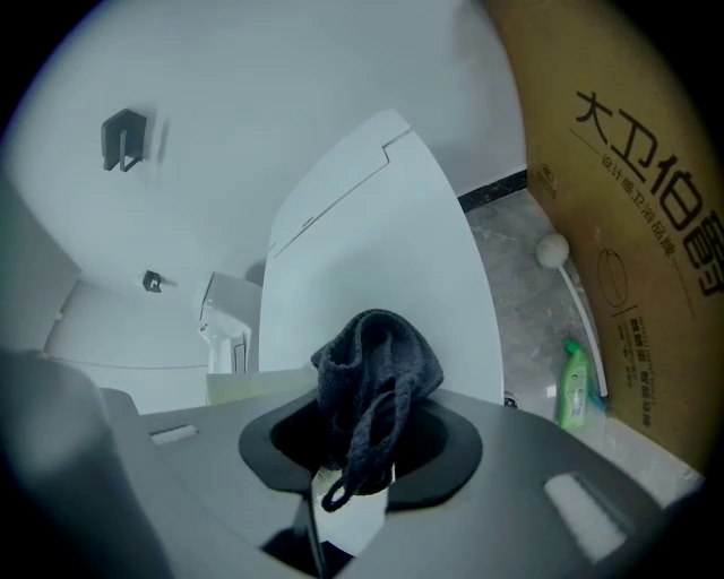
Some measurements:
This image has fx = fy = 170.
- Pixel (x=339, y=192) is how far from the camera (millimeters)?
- Approximately 240 mm.
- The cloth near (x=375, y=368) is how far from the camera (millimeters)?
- Approximately 85 mm.
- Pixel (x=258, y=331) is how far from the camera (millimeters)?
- Approximately 708 mm.
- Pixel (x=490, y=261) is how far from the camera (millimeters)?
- Approximately 503 mm.
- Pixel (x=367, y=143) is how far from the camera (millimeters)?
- Approximately 229 mm.
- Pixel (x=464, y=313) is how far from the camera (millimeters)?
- Approximately 100 mm.
